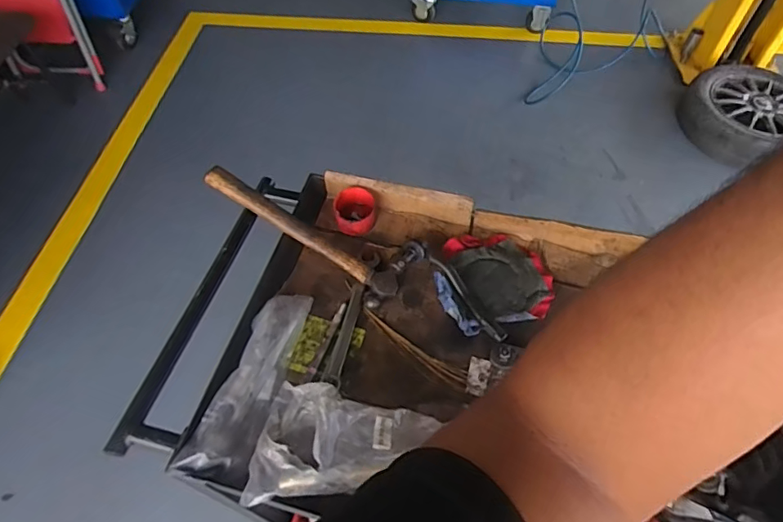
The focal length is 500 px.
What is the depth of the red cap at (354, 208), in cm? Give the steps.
Opposite edges: (354, 185), (354, 236)
True size ≈ 8.5 cm
Apparent size = 236 - 185 = 51 px
Distance from the camera = focal length · true size / apparent size = 500 · 8.5 / 51 = 83.3 cm
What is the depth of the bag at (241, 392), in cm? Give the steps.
Opposite edges: (278, 295), (208, 478)
True size ≈ 25.0 cm
Apparent size = √((278 - 208)² + (478 - 295)²) = 196 px
Distance from the camera = focal length · true size / apparent size = 500 · 25.0 / 196 = 63.8 cm
